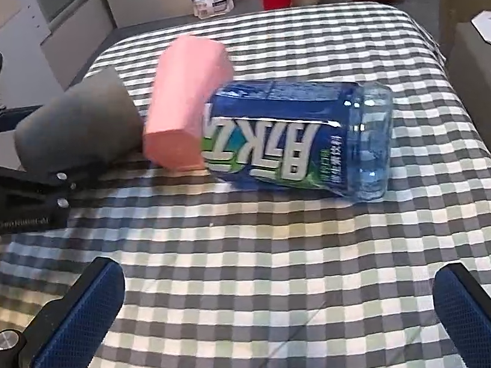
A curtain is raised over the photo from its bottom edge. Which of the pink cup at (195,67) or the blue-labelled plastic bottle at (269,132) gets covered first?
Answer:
the blue-labelled plastic bottle
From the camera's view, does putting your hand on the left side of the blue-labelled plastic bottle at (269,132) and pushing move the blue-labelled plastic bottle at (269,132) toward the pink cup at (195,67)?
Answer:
no
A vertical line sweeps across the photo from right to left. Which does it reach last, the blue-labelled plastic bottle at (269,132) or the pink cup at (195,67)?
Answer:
the pink cup
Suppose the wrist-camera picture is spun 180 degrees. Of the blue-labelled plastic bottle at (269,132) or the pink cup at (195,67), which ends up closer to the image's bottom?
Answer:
the pink cup
